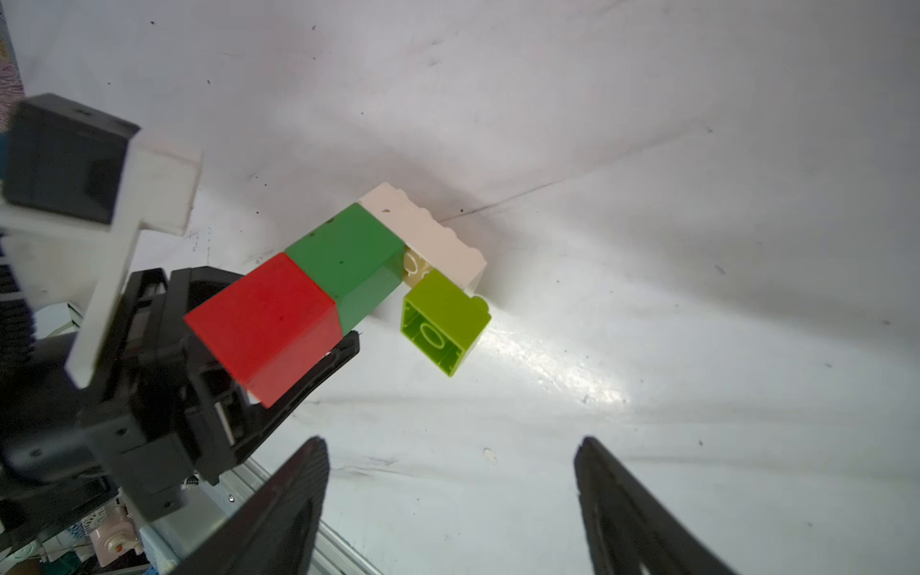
Query: tcp to the lime brick along the approach axis, how far
No need to be exact.
Result: Around 4cm forward.
Query: So if I just push forward from here, do I pass within 0.7cm of the lime brick?
Result: no
